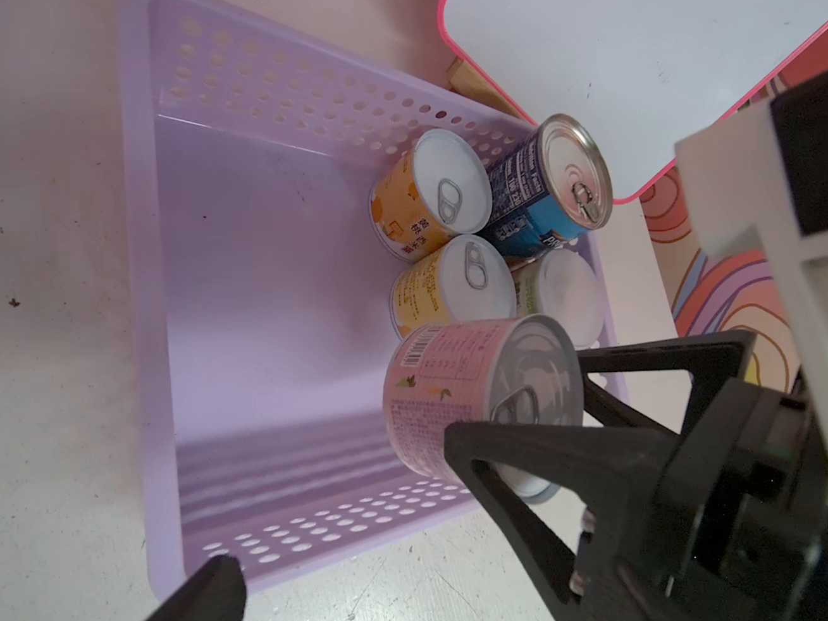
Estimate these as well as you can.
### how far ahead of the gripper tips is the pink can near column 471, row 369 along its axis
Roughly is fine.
Estimated 3 inches.

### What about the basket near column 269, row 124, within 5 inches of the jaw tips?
No

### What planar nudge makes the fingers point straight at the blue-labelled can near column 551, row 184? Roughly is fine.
The move is 4 inches right and 2 inches up.

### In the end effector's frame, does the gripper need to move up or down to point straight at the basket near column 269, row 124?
In gripper coordinates, the vertical direction toward the basket near column 269, row 124 is up.

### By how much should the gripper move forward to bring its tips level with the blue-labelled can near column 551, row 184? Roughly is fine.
10 inches from the fingertips.

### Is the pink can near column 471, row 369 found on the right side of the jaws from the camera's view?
Yes

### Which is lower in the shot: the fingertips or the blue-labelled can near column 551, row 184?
In the shot, the fingertips appear lower than the blue-labelled can near column 551, row 184.

